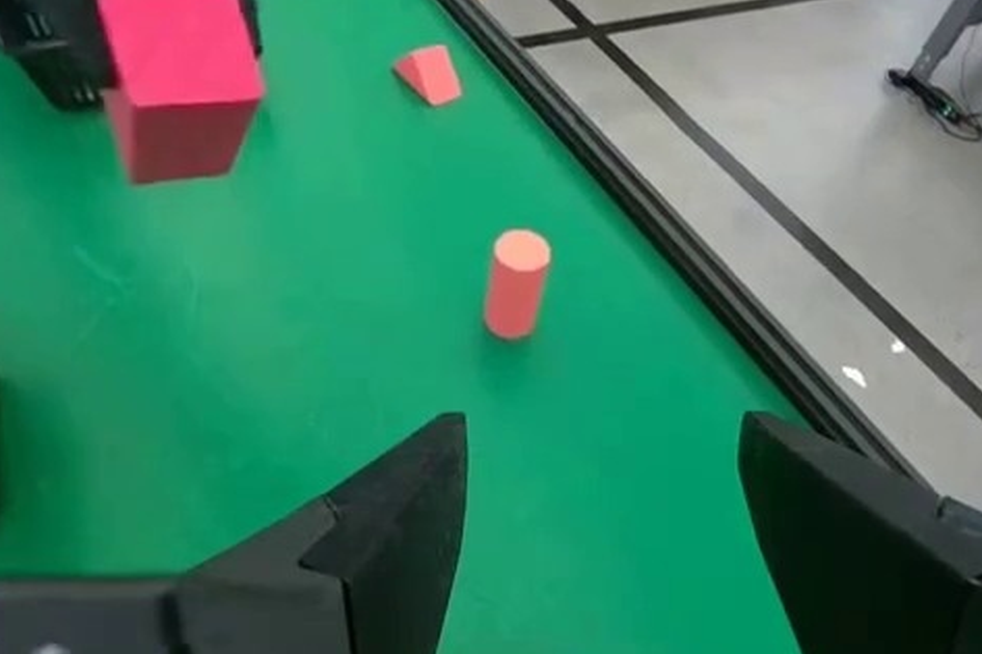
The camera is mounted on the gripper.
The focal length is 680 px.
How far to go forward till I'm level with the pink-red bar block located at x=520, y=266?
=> 23.4 cm from the fingertips.
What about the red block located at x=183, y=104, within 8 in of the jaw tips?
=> Yes.
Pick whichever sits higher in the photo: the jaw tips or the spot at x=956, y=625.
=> In the photo, the jaw tips appear higher than the spot at x=956, y=625.
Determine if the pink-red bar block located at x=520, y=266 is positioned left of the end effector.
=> Yes.
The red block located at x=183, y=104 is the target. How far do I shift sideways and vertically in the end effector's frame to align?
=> The sideways and vertical offset from the gripper's axis to the red block located at x=183, y=104 is 9.3 cm to the left and 4.9 cm up.
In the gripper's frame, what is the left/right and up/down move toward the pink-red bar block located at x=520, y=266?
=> Move the gripper 2.2 cm to the left and 3.7 cm down.
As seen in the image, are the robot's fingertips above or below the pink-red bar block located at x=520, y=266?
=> In the image, the robot's fingertips are below the pink-red bar block located at x=520, y=266.
